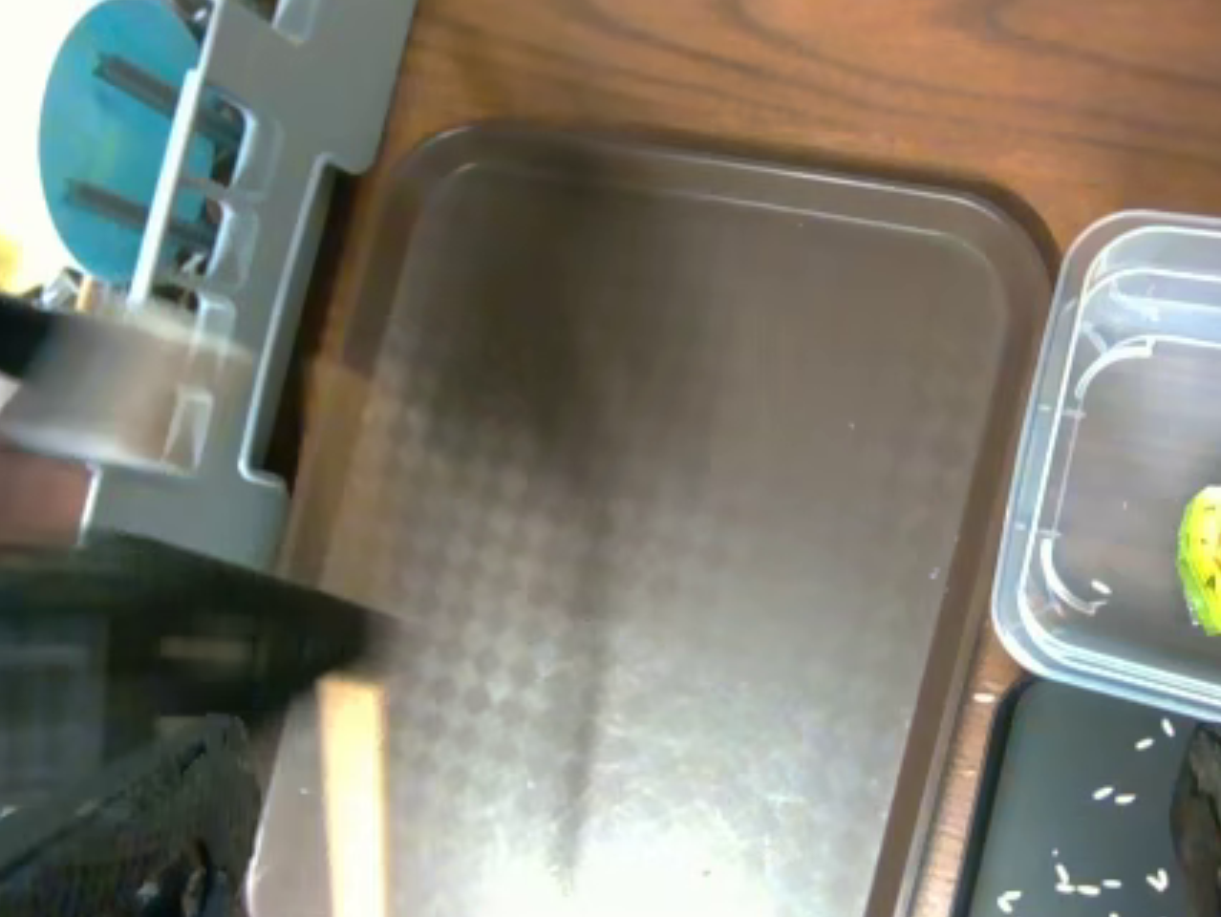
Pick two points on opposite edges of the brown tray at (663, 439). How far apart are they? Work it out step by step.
Actual span ≈ 31.0 cm
Opposite edges: (293, 514), (973, 637)
Apparent span = √((973 − 293)² + (637 − 514)²) = 691 px
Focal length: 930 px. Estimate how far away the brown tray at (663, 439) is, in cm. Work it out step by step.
Distance = focal length × actual span ÷ apparent span = 930 × 31.0 ÷ 691 = 41.7 cm
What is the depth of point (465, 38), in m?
0.443
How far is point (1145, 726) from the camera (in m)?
0.338
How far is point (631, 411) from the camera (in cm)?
40.1
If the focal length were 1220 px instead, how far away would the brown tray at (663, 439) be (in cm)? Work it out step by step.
Distance = focal length × actual span ÷ apparent span = 1220 × 31.0 ÷ 691 = 54.7 cm
